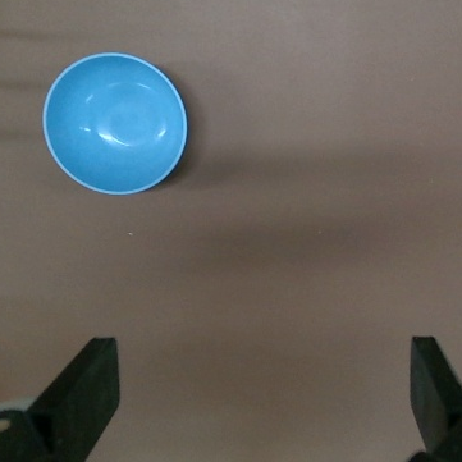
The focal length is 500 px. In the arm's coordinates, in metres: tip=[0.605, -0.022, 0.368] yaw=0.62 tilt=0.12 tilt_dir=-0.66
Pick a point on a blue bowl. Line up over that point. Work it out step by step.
Blue bowl: at (115, 119)
Going straight down, the gripper lands at: (275, 149)
Gap right in the image ≈ -0.163 m
Gap up in the image ≈ 0.038 m
Image right, in the arm's axes = (cos(yaw), sin(yaw)) = (cos(0.62), sin(0.62)) = (0.814, 0.581)
Image up, in the arm's axes = (-sin(yaw), cos(yaw)) = (-0.581, 0.814)
Move = gap right × image right + gap up × image up = -0.163 × (0.814, 0.581) + 0.038 × (-0.581, 0.814) = (-0.155, -0.064) m
Goal = tip + move = (0.605, -0.022) + (-0.155, -0.064) = (0.450, -0.086) m
Length of the move = √((-0.155)² + (-0.064)²) = 0.168 m
Already lined up (within 0.02 m)? 0.168 ≥ 0.02, so no
